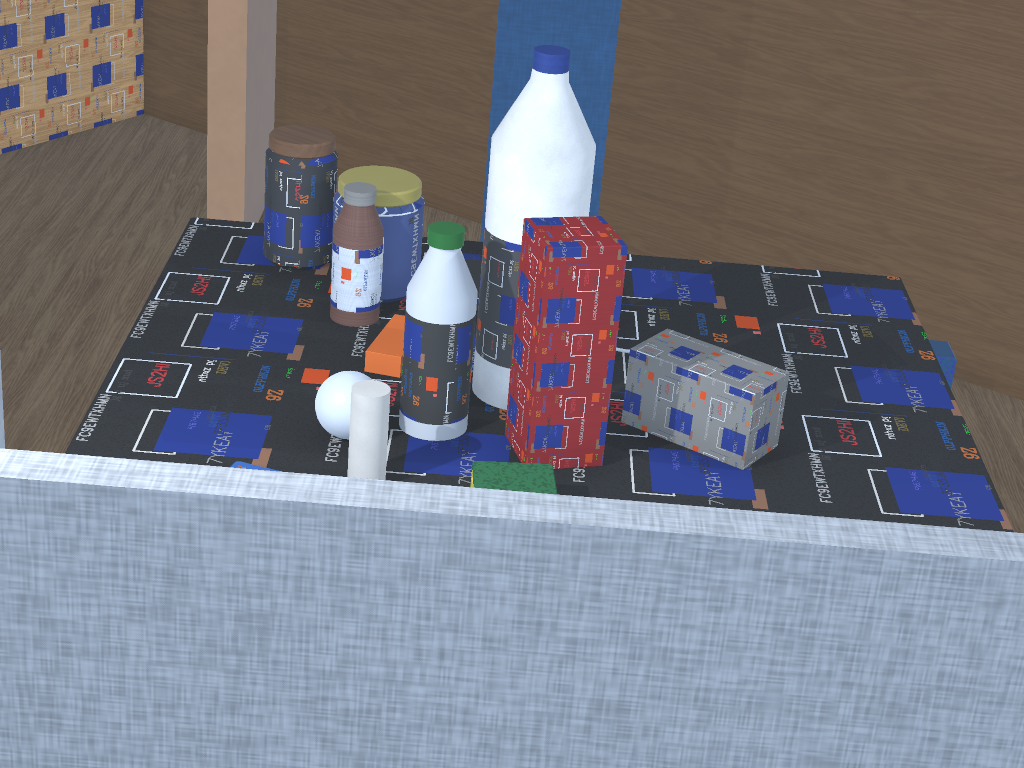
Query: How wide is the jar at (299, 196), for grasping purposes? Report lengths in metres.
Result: 0.07 m
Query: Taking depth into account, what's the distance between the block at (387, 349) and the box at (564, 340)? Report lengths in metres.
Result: 0.24 m
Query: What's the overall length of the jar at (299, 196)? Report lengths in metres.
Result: 0.14 m
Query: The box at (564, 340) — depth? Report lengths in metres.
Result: 1.41 m
